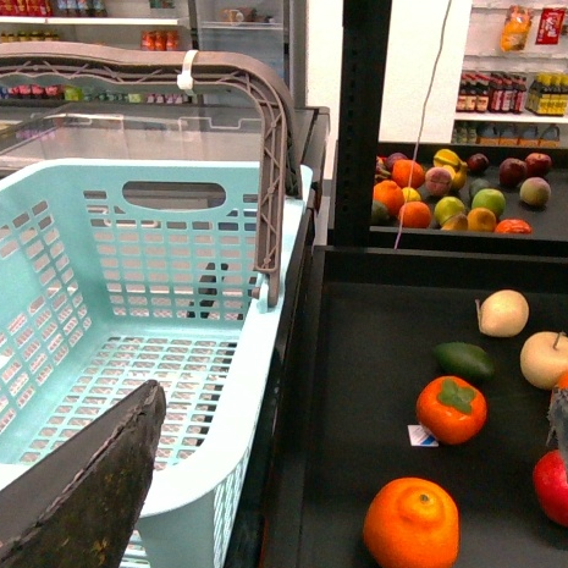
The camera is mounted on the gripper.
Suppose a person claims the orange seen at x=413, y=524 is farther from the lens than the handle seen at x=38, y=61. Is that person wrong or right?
Right
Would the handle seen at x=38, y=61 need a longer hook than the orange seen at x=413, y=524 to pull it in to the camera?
No
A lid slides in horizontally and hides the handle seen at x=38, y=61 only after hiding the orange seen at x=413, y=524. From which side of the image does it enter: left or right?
Right
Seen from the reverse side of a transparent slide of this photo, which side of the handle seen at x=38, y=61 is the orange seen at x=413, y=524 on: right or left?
Left
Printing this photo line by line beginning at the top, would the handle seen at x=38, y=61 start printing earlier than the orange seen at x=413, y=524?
Yes
